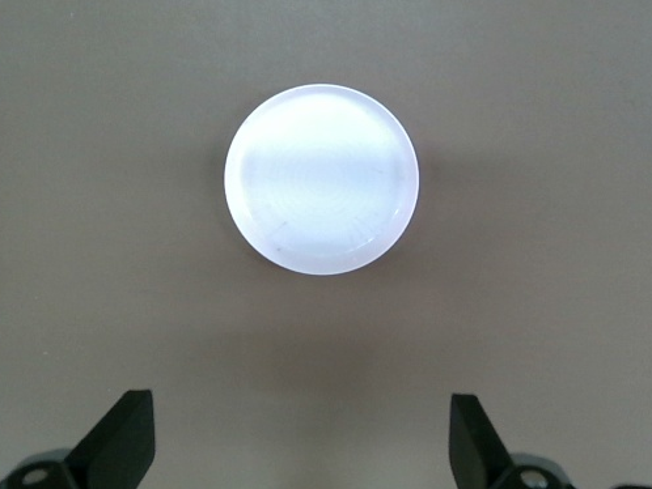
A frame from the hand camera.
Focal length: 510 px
pixel 113,279 or pixel 29,32 in front: pixel 29,32
pixel 331,88 or pixel 436,371 in front: pixel 331,88
camera depth of pixel 369,254 (cm): 50.8
pixel 373,141 z-depth (cm): 47.8
camera depth of pixel 530,118 (cm): 47.6
